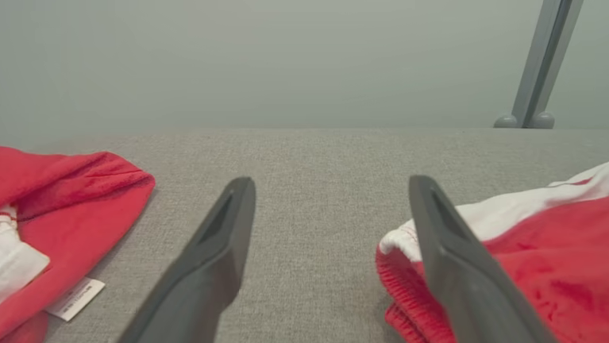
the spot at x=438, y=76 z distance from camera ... 632 mm
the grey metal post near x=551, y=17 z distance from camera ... 568 mm
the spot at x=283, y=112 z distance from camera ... 688 mm
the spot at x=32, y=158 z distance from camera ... 263 mm
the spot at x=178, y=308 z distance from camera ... 70 mm
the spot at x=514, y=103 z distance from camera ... 652 mm
